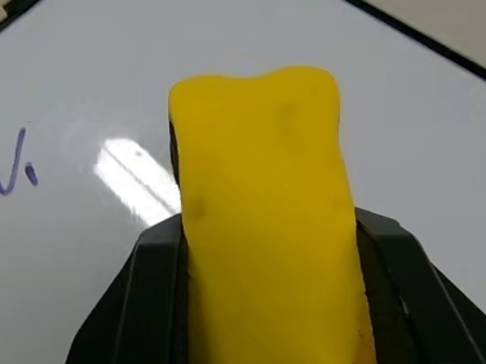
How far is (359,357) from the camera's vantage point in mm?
77

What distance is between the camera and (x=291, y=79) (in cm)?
10.2

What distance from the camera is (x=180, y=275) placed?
0.251 feet

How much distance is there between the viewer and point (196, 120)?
0.096 metres

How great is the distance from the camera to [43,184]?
16.8 cm

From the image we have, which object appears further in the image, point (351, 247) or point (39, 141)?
point (39, 141)

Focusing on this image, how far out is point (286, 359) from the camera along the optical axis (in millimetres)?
75

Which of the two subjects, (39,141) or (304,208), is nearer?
(304,208)

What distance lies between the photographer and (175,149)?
0.099 m

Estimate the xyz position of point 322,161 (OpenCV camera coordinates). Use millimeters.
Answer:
(14, -4, 93)

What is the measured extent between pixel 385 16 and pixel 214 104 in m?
0.114

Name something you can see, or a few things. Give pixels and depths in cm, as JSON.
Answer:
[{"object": "eraser", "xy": [271, 262], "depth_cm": 8.1}]

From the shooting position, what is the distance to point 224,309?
0.255ft

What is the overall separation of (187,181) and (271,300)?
0.026 m

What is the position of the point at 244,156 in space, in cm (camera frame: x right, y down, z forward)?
(0.0, -0.5, 9.2)

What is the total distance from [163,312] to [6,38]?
0.547 feet
